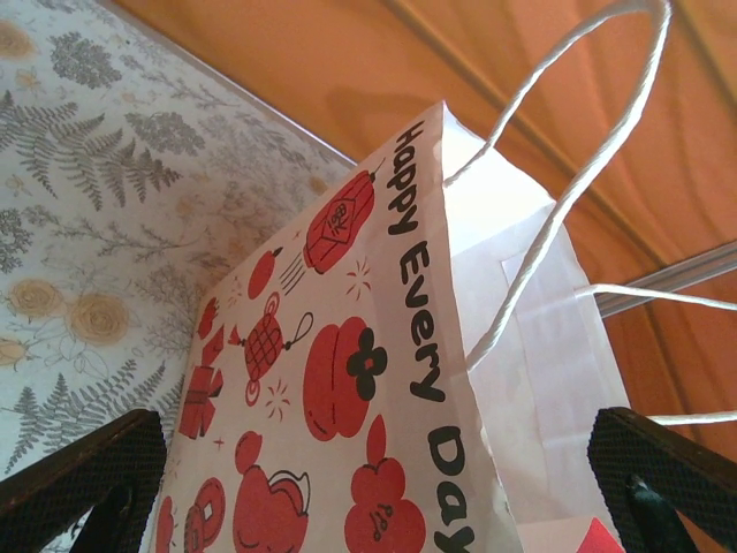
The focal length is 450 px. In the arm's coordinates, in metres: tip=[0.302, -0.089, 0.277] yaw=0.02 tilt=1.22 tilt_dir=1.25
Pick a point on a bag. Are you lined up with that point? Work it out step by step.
Bag: pixel (346, 380)
Where the gripper would land if lowered vertically: (65, 534)
Offset right in the picture ≈ 0.050 m
Offset up in the picture ≈ 0.049 m
Picture right, in the arm's axes = (cos(yaw), sin(yaw)) = (cos(0.02), sin(0.02)) = (1.000, 0.020)
Picture up, in the arm's axes = (-sin(yaw), cos(yaw)) = (-0.020, 1.000)
Move = offset right × picture right + offset up × picture up = 0.050 × (1.000, 0.020) + 0.049 × (-0.020, 1.000) = (0.049, 0.050) m
New position = tip + move = (0.302, -0.089) + (0.049, 0.050) = (0.351, -0.039) m
Distance to move = √(0.049² + 0.050²) = 0.070 m
Lined up (within 0.02 m)? 0.070 ≥ 0.02, so no
